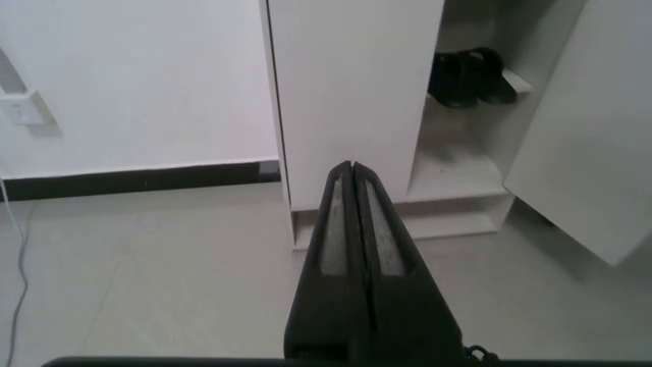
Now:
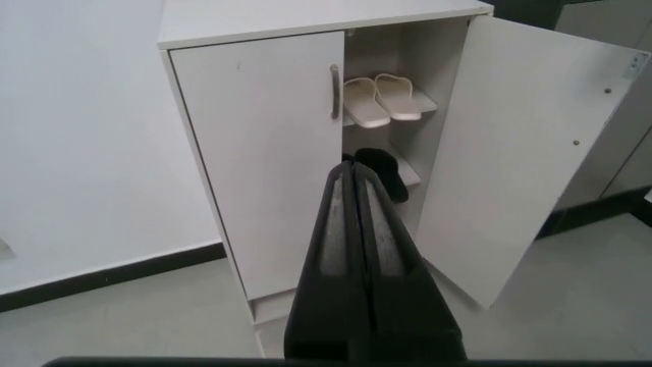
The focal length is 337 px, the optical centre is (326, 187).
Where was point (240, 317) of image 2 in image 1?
[280, 240]
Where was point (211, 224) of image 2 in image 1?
[262, 135]
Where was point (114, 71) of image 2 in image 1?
out of view
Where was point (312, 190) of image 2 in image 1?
[398, 42]
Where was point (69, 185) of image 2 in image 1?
[118, 50]
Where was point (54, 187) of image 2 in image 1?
[102, 50]
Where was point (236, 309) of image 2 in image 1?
[277, 232]
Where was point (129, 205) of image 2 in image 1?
[178, 90]
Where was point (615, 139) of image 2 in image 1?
out of view
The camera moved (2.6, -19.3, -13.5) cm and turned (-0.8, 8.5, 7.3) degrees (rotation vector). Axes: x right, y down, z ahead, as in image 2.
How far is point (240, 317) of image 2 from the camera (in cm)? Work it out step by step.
In image 1: (280, 240)
Lens distortion: small
Corrected for the turn = (280, 240) rotated by (0.8, -8.5, -7.3) degrees = (235, 246)
Parallax in y = 246 - 317 = -71 px
Pixels from centre = 246 - 187 = 59 px
Depth = (focal length * move down - pixels from centre * move ahead) / parallax = (337 * (-19.3) - 59 * (-13.5)) / (-71) = (-6504.1 - (-796.5)) / (-71) = -5707.6 / (-71) = 80.4 cm
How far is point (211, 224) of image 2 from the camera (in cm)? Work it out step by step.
In image 1: (262, 135)
Lens distortion: small
Corrected for the turn = (262, 135) rotated by (0.8, -8.5, -7.3) degrees = (201, 140)
Parallax in y = 140 - 224 = -84 px
Pixels from centre = 140 - 187 = -47 px
Depth = (focal length * move down - pixels from centre * move ahead) / parallax = (337 * (-19.3) - (-47) * (-13.5)) / (-84) = (-6504.1 - 634.5) / (-84) = -7138.6 / (-84) = 85.0 cm
